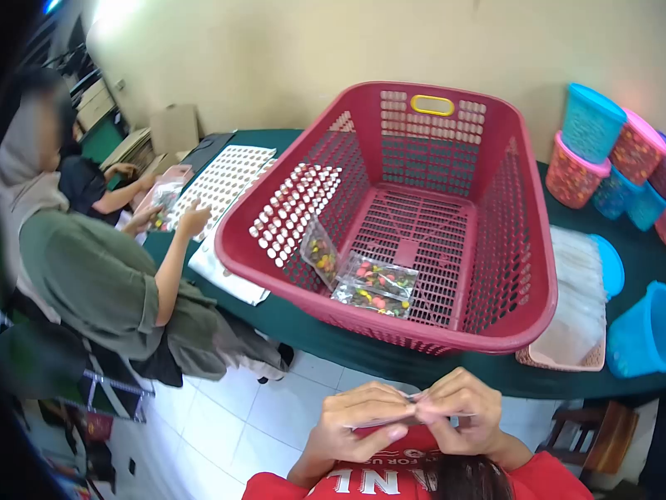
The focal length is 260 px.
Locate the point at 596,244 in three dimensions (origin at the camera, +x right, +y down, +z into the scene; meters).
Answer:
(0.623, -0.006, 0.363)

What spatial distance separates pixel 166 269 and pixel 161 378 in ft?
0.982

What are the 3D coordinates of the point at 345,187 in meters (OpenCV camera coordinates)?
(0.030, -0.155, 0.618)

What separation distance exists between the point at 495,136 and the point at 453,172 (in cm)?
16.3

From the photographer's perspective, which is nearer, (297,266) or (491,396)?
(491,396)

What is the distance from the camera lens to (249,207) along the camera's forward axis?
0.370 metres

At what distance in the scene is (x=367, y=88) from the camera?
51.0cm

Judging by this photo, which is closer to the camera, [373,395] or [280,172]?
[373,395]

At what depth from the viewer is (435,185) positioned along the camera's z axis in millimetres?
667

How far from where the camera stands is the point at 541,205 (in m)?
0.255

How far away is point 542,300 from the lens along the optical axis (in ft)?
0.640

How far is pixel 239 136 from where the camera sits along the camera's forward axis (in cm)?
110.7

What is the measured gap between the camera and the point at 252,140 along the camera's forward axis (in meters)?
1.048

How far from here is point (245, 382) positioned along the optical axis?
119.7 cm

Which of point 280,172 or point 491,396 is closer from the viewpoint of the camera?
point 491,396

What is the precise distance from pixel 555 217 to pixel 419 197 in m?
0.532

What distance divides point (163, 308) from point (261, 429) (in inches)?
44.23

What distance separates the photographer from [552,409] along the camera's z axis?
2.405 feet

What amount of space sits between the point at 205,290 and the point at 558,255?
2.936ft

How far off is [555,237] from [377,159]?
509 millimetres

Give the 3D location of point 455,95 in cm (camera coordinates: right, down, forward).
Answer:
(27.2, -35.8, 46.0)
